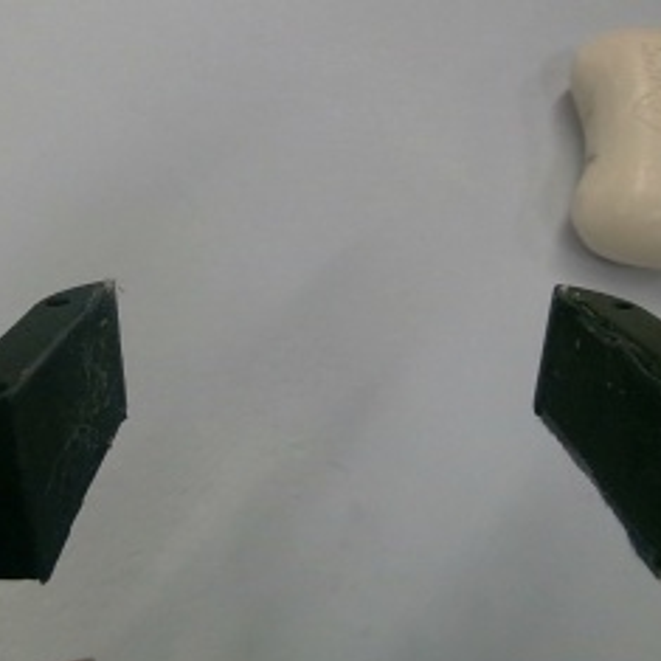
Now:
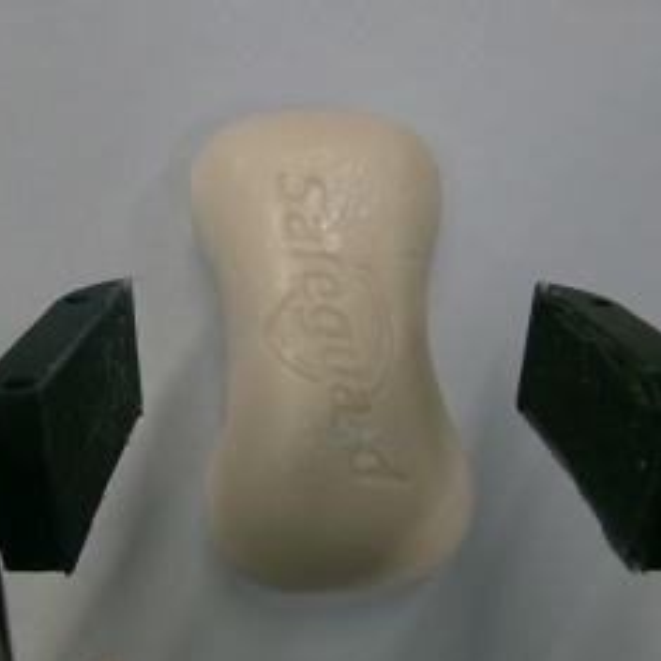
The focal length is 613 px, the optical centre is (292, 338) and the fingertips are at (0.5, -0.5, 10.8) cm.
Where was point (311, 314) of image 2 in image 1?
[659, 103]
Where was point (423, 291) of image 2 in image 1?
out of view
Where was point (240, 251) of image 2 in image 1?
[615, 78]
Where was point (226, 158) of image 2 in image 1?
[607, 39]
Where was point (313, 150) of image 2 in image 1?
out of view
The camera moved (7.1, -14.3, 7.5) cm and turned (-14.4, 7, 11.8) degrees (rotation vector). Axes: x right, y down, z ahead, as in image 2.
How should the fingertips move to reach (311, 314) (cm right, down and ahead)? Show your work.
Same point in image 1: (659, 103)
Lens distortion: small
Corrected for the turn = (659, 103) rotated by (14.4, -7, -11.8) degrees = (535, -147)
Disparity in y = -147 − 314 = -461 px
Pixels from centre = -147 − 338 = -485 px
Depth = (focal length × move down − pixels from centre × move ahead) ÷ disparity = (613 × (-14.3) − (-485) × 7.5) ÷ (-461) = (-8765.9 − (-3637.5)) ÷ (-461) = -5128.4 ÷ (-461) = 11.1 cm
Right of the camera = (x − centre x) × depth ÷ focal length = (311 − 292) × 11.1 ÷ 613 = 0.3 cm
Down from the camera = (y − centre y) × depth ÷ focal length = (314 − 338) × 11.1 ÷ 613 = -0.4 cm
From the fingertips = (right, down, depth) − fingertips = (0.3, -0.4, 11.1) − (0.5, -0.5, 10.8) = (-0.2, 0.1, 0.3) cm
Between the fingers? yes
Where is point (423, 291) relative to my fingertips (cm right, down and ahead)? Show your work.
Same point in image 1: out of view, so can't triangulate
Depth by eye ≈ 11.6 cm
Right of the camera = (x − centre x) × depth ÷ focal length = (423 − 292) × 11.6 ÷ 613 = 2.5 cm
Down from the camera = (y − centre y) × depth ÷ focal length = (291 − 338) × 11.6 ÷ 613 = -0.9 cm
From the fingertips = (right, down, depth) − fingertips = (2.5, -0.9, 11.6) − (0.5, -0.5, 10.8) = (2.0, -0.4, 0.8) cm
Between the fingers? maybe
